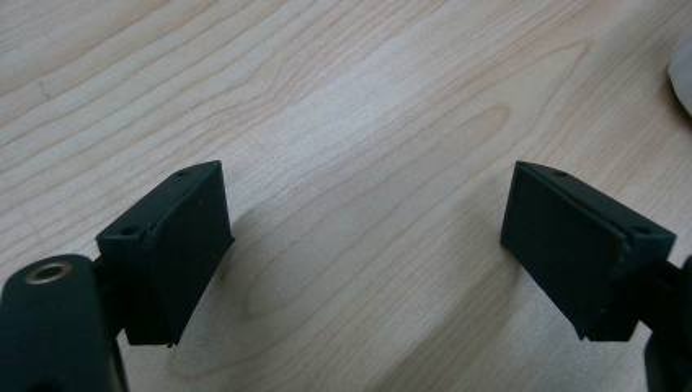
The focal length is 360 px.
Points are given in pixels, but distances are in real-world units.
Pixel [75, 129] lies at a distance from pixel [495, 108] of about 13.9 centimetres.
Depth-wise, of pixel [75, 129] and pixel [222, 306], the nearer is pixel [222, 306].
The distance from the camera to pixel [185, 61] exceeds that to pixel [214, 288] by 3.2 centimetres.
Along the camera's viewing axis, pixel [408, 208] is 10.5 centimetres out.
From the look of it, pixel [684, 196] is 10.8 centimetres from the camera.
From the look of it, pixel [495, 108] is 12.0 centimetres from the camera.
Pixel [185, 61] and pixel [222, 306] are 8.8 centimetres apart.
